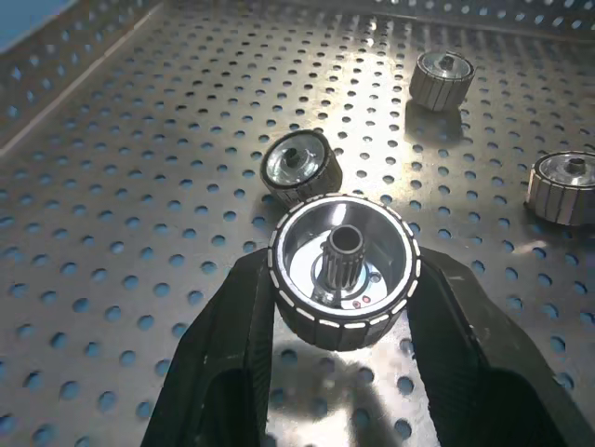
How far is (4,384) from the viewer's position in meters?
0.14

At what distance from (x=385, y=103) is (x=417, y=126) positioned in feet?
0.10

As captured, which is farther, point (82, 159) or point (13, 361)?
point (82, 159)

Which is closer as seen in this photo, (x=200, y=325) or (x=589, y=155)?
(x=200, y=325)

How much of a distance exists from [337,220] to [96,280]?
12.0 cm

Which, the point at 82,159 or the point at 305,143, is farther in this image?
the point at 82,159

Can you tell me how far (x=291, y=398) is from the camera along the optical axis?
5.26 inches

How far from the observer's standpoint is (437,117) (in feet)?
0.79

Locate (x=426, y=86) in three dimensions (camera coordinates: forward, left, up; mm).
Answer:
(228, -81, 89)

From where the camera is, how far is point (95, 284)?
0.16m

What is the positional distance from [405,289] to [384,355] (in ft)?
0.23

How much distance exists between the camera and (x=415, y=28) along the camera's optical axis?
1.028ft

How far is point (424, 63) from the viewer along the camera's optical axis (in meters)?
0.23

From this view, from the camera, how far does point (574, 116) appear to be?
243mm

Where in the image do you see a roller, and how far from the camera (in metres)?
(343, 270), 0.090 metres

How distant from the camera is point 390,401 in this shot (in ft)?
0.44

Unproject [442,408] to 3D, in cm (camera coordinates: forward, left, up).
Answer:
(7.6, -3.0, -3.8)

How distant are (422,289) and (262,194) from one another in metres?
0.12
